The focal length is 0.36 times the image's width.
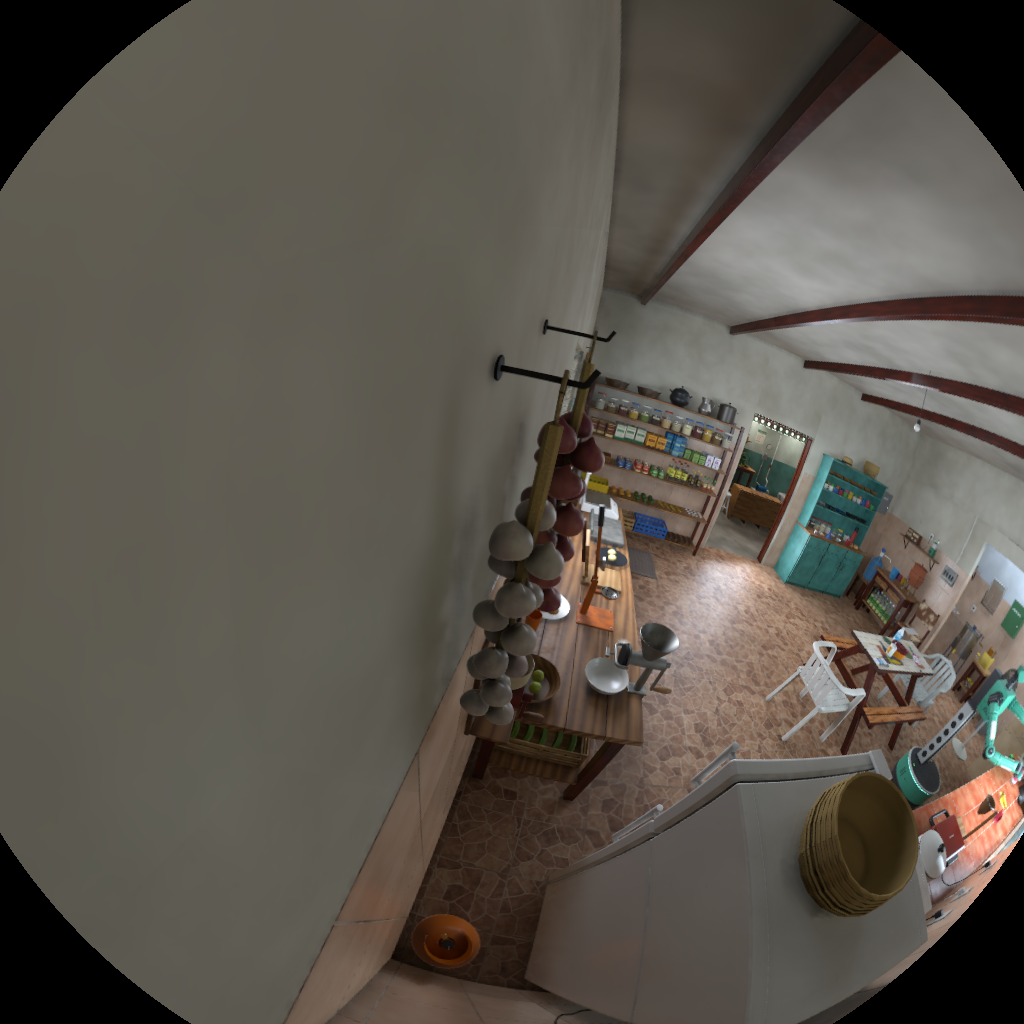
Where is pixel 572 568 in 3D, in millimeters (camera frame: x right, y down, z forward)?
(377, 352, 2232)

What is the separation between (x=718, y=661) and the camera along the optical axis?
2.730 metres

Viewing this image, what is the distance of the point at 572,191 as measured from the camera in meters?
0.390

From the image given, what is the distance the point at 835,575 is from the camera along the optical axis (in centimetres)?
396.5

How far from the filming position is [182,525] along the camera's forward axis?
0.202ft

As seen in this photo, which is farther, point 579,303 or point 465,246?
point 579,303

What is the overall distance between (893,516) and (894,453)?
1093 mm

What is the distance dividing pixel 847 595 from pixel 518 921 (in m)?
6.553

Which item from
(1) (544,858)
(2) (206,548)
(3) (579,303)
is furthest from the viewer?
(1) (544,858)

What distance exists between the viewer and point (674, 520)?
4756 millimetres

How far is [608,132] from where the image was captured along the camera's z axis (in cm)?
58.8

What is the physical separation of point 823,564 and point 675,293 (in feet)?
14.108

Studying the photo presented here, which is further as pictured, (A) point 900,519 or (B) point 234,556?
(A) point 900,519

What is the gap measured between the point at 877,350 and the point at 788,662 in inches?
121.50

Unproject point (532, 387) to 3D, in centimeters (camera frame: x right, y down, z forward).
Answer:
(3.2, -19.2, 53.9)

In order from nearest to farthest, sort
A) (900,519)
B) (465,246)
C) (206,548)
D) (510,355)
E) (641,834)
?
(206,548) → (465,246) → (510,355) → (641,834) → (900,519)

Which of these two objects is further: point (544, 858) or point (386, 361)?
point (544, 858)

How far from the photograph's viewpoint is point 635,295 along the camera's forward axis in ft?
12.251

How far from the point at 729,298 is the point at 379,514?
12.269ft

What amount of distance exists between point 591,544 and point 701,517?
8.723ft

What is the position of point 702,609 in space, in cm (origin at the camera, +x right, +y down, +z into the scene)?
(203.6, 104.2, 343.5)

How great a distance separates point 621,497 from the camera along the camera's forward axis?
14.659 ft

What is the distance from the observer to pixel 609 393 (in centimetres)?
430.5
